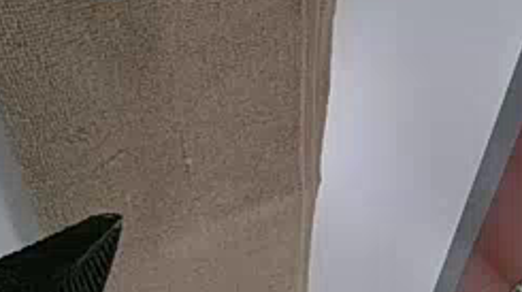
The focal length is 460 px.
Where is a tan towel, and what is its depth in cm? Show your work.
Location: (160, 79)
Edge pixels: (3, 111), (324, 111)
Apparent size = 324 - 3 = 321 px
Actual size ≈ 17.8 cm
Distance = focal length * actual size / apparent size = 460 * 17.8 / 321 = 25.5 cm
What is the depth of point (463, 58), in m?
0.351
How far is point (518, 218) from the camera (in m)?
2.648
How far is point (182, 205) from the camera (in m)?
0.282
